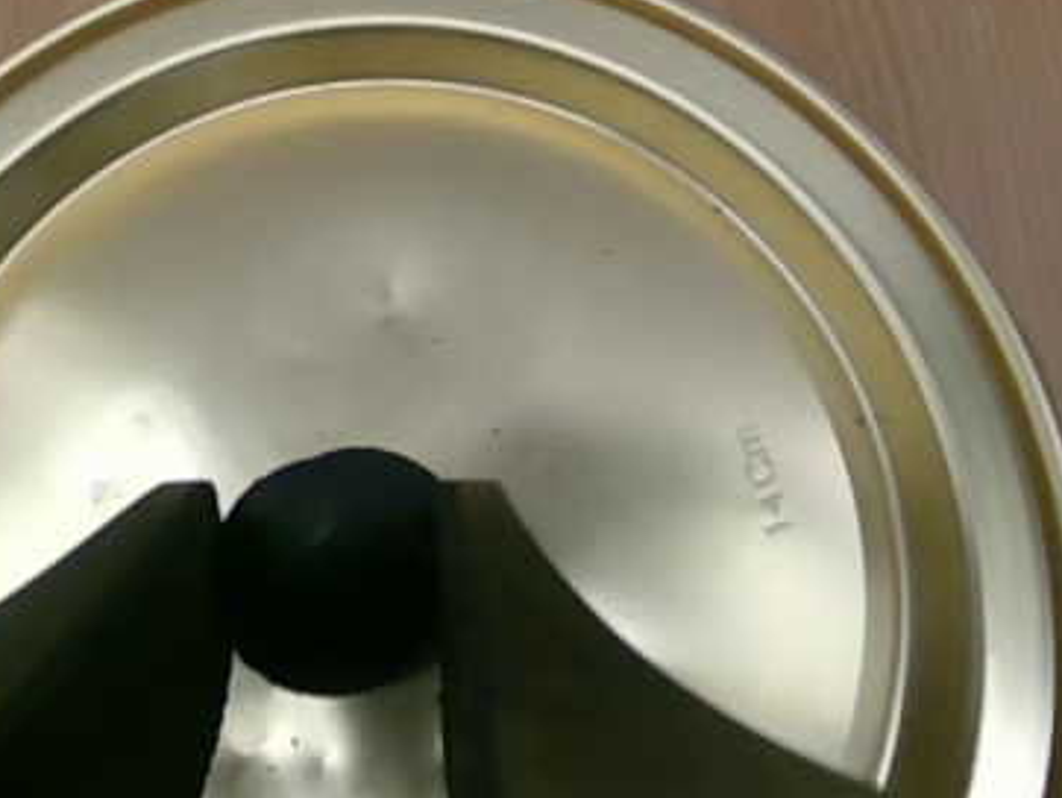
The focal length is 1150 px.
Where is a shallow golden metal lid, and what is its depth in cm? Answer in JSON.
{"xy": [462, 271], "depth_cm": 14.8}
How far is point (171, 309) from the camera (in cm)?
14.8
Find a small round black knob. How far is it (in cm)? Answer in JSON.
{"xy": [335, 579], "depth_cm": 11.8}
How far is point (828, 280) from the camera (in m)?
0.144
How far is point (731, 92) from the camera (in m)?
0.147
